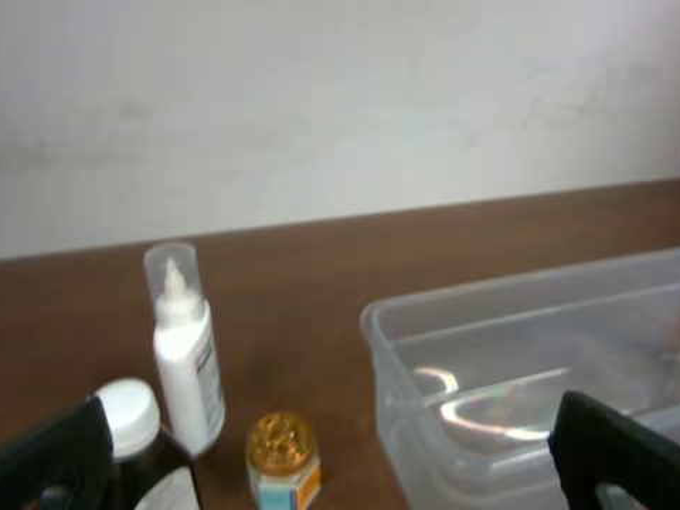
Prompt: I need to know which of the spot at pixel column 278, row 225 and the spot at pixel column 656, row 255 is farther from the camera.
Response: The more distant is the spot at pixel column 278, row 225.

Prompt: I'd like to know how much farther the spot at pixel column 10, row 207 is than the spot at pixel column 587, row 296 from where the camera is. Measure in m. A rough figure will do.
Response: Looks like 0.21 m.

Prompt: i need the depth for the spot at pixel column 446, row 58
Measure in m. A rough figure will do.
Response: Close to 0.61 m.

Prompt: Range to the spot at pixel column 451, row 116? Measure in m. A rough figure will do.
Response: Around 0.65 m.

Prompt: Estimate how far the spot at pixel column 446, row 58 lies from the spot at pixel column 587, row 296 in the physical scene. Measure in m. A rough figure will do.
Response: Around 0.39 m.

